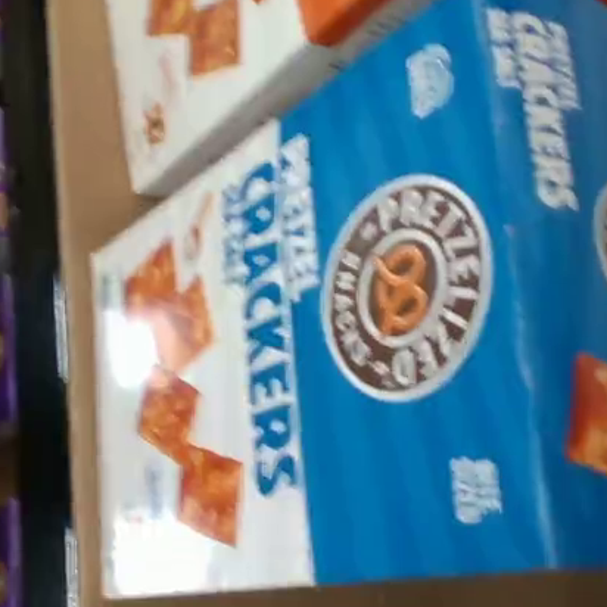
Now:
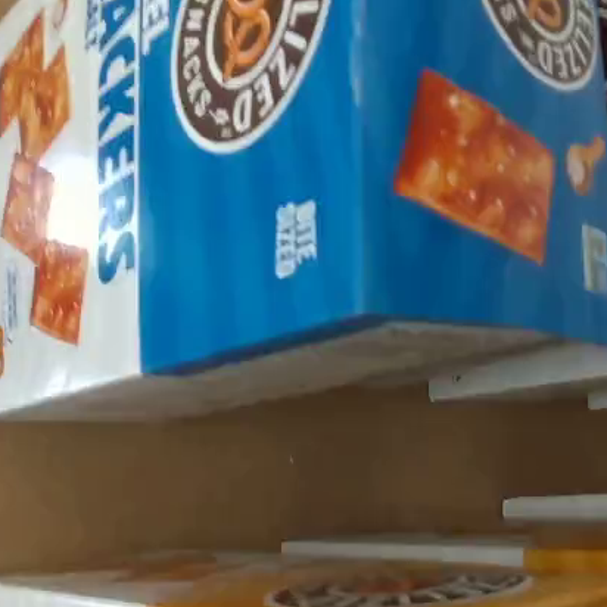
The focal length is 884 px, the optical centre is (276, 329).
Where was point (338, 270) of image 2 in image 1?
[526, 526]
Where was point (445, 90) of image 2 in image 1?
[596, 368]
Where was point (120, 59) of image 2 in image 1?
[265, 300]
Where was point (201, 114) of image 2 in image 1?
[359, 362]
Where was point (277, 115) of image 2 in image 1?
[443, 380]
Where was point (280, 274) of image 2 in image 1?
[463, 520]
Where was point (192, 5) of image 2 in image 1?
[341, 268]
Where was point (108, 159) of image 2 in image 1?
[259, 385]
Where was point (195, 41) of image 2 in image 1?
[347, 299]
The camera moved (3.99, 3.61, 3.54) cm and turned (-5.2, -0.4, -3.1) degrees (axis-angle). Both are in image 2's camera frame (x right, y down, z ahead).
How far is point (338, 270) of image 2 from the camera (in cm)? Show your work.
In image 1: (526, 526)
Lens distortion: small
With the camera's turn undone = (526, 526) rotated by (5.2, 0.4, 3.1) degrees = (520, 457)
Parallax in y = 457 − 270 = 187 px
Pixels from centre = 457 − 329 = 128 px
Depth = (focal length × move down − pixels from centre × move ahead) / parallax = (884 × 3.61 − 128 × 3.54) / 187 = (3191.24 − 453.12) / 187 = 2738.12 / 187 = 14.6 cm
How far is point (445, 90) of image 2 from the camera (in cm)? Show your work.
In image 1: (596, 368)
Lens distortion: small
With the camera's turn undone = (596, 368) rotated by (5.2, 0.4, 3.1) degrees = (602, 305)
Parallax in y = 305 − 90 = 215 px
Pixels from centre = 305 − 329 = -24 px
Depth = (focal length × move down − pixels from centre × move ahead) / parallax = (884 × 3.61 − (-24) × 3.54) / 215 = (3191.24 − (-84.96)) / 215 = 3276.2 / 215 = 15.2 cm
